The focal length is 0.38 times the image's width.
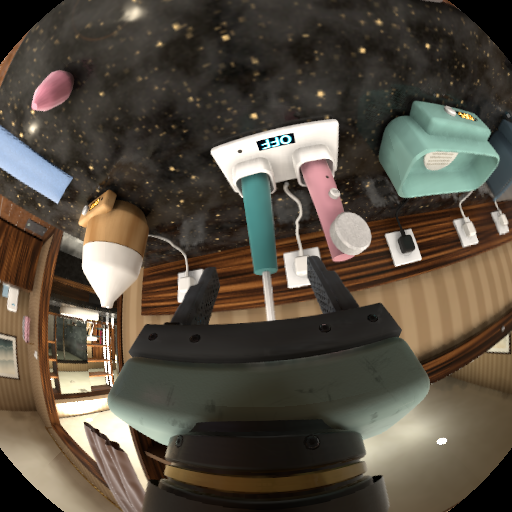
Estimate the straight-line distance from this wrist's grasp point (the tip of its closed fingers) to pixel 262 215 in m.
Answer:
0.069

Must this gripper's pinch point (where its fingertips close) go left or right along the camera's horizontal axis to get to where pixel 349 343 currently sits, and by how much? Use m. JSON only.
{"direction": "right", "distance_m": 0.027}

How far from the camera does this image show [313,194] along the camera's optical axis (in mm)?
202

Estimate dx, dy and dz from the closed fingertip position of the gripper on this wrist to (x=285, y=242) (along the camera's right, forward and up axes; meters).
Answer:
(0.067, 0.306, 0.047)

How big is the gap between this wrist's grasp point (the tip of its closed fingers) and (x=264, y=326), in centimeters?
9.2

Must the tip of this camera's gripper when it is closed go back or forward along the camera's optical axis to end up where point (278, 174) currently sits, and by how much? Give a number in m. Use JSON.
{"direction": "forward", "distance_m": 0.090}

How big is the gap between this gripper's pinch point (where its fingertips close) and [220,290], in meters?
0.335

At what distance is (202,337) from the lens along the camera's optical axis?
0.069 meters

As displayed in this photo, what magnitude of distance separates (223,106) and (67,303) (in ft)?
8.158

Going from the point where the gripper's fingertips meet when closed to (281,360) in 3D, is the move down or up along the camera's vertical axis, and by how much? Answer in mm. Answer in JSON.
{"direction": "down", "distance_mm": 22}

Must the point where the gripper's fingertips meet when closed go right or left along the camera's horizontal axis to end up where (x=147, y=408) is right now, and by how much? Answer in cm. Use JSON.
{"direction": "left", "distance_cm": 3.8}

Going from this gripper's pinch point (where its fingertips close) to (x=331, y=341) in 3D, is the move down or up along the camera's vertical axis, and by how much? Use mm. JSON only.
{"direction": "down", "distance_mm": 16}

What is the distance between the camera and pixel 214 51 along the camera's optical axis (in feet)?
0.323

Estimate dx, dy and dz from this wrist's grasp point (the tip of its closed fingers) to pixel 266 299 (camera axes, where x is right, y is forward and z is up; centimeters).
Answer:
(0.5, 1.9, -2.8)

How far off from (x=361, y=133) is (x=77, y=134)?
366mm

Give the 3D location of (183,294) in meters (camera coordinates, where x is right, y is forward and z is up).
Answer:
(-0.197, 0.491, -0.104)

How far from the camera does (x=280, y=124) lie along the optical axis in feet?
0.614

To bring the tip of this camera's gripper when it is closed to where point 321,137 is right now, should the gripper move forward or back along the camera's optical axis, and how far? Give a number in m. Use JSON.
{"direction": "forward", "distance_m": 0.030}

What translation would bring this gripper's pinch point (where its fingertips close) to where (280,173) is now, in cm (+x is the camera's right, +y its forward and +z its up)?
(2.9, 8.8, 12.9)

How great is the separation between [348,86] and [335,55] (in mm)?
41
